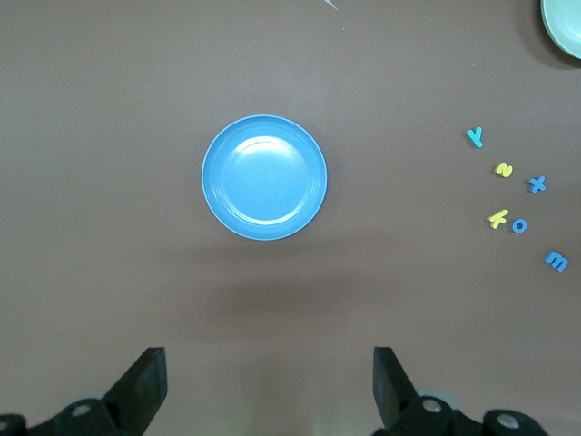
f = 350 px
Work out how far the surface at (49,416) is from the surface at (37,388). Answer in centimeters.
5.9
Could you work out the distance between the surface at (453,403) and the surface at (349,375)? Answer in centimeters.
20.7
The surface at (2,170) — depth? Answer in centimeters.
56.7
